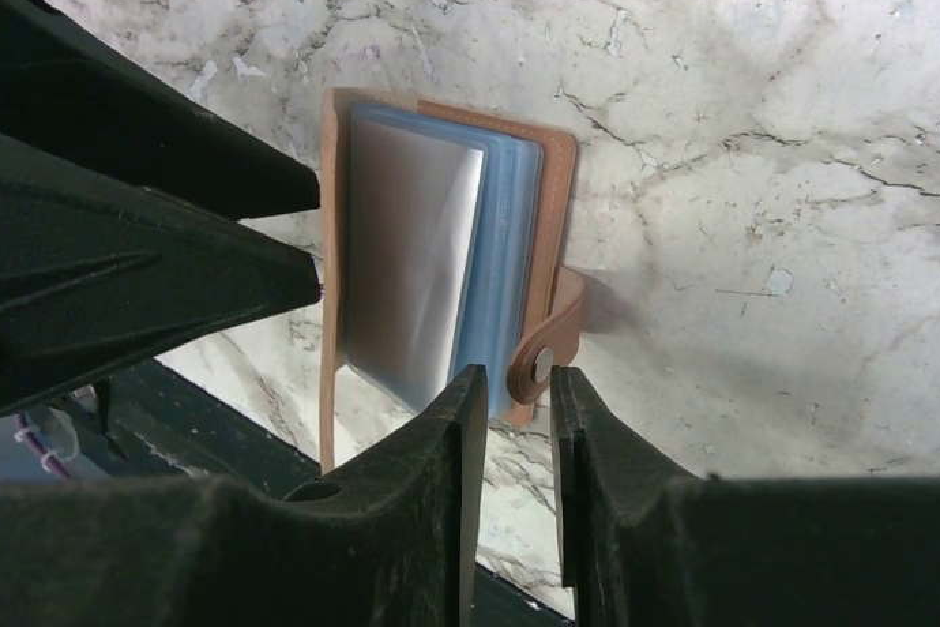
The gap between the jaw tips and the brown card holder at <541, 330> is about 13 mm.
